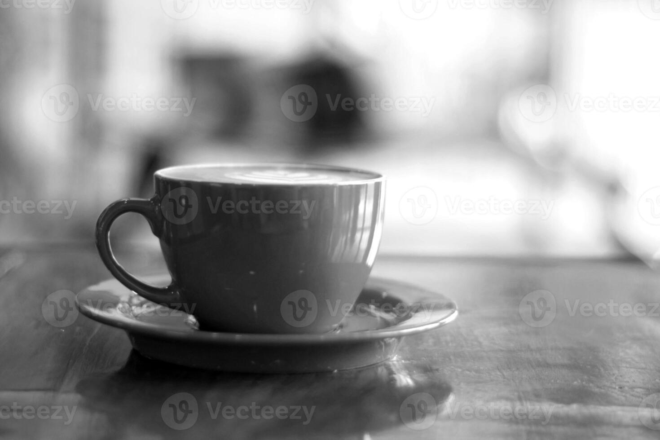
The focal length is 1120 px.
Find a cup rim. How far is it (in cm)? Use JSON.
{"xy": [302, 166], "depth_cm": 51.2}
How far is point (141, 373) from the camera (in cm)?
42.0
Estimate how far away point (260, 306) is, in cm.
44.3
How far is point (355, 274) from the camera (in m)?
0.46
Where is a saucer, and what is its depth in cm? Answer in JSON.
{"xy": [271, 351], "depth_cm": 41.9}
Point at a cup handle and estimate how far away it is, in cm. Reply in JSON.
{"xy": [117, 268], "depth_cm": 46.0}
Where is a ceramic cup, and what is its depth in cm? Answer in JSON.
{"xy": [258, 243], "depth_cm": 43.6}
